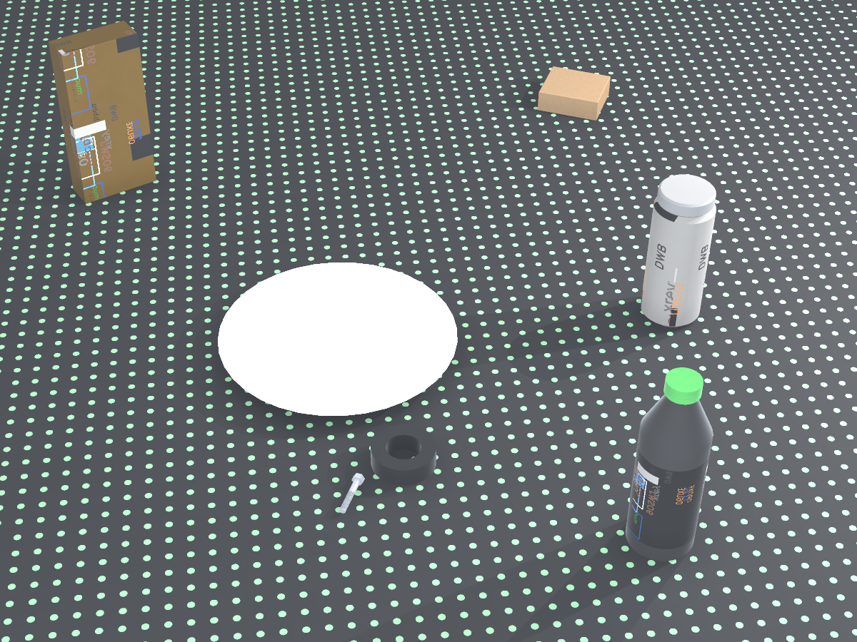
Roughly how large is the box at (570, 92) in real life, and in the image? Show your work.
Real size ≈ 8.0 cm
Endpoints: (541, 87), (605, 99)
Apparent size = √((605 - 541)² + (99 - 87)²) = 65 px
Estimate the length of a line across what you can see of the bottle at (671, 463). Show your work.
Real size ≈ 5.8 cm
Endpoints: (635, 458), (706, 469)
Apparent size = √((706 - 635)² + (469 - 458)²) = 72 px
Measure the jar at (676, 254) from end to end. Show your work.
Real size ≈ 15.8 cm
Endpoints: (665, 326), (690, 175)
Apparent size = √((690 - 665)² + (326 - 175)²) = 153 px
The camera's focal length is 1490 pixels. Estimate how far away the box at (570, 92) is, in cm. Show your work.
Distance from the camera = focal length · real size / apparent size = 1490 · 8.0 / 65 = 183.4 cm
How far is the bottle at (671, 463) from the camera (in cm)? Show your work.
Distance from the camera = focal length · real size / apparent size = 1490 · 5.8 / 72 = 120.0 cm
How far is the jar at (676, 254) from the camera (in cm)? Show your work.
Distance from the camera = focal length · real size / apparent size = 1490 · 15.8 / 153 = 153.9 cm
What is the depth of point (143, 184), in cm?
170.5
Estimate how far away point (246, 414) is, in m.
1.411
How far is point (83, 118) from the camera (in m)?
1.611
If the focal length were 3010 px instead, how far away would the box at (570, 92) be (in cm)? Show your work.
Distance from the camera = focal length · real size / apparent size = 3010 · 8.0 / 65 = 370.5 cm
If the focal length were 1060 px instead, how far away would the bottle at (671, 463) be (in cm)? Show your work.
Distance from the camera = focal length · real size / apparent size = 1060 · 5.8 / 72 = 85.4 cm
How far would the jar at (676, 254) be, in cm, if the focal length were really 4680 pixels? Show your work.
Distance from the camera = focal length · real size / apparent size = 4680 · 15.8 / 153 = 483.3 cm
